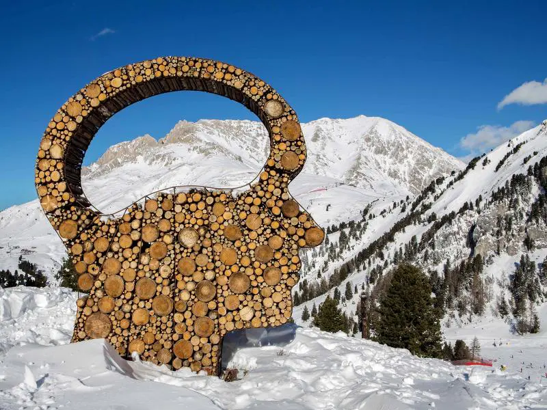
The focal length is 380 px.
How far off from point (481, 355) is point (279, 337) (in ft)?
159

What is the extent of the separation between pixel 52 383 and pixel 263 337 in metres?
5.24

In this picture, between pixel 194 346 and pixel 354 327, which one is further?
pixel 354 327

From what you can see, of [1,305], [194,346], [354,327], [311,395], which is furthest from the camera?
[354,327]

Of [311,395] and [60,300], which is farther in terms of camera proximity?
[60,300]

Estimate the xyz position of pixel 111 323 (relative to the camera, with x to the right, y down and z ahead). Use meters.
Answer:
(-3.10, 2.28, 7.32)

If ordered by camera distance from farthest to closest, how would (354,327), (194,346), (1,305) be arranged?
(354,327)
(1,305)
(194,346)

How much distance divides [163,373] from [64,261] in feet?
103

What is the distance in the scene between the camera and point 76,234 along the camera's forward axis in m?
7.52

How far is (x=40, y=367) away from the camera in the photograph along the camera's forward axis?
551 centimetres

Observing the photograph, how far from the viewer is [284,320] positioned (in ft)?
23.5

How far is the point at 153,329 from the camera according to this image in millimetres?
7246

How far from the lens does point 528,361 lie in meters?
41.2

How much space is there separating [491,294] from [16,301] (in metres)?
88.1

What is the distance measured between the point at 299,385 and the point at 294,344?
2.92m

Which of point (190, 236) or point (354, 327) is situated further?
point (354, 327)

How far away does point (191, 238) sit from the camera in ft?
24.3

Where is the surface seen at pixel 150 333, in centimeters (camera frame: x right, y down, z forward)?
(-233, 243, 723)

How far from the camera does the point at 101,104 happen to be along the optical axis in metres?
7.81

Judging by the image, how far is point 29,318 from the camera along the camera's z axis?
35.2 ft

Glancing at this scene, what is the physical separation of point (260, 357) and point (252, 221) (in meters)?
2.99

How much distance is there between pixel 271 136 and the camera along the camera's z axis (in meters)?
7.59

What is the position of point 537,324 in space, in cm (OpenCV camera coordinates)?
(4322, 1956, 6253)
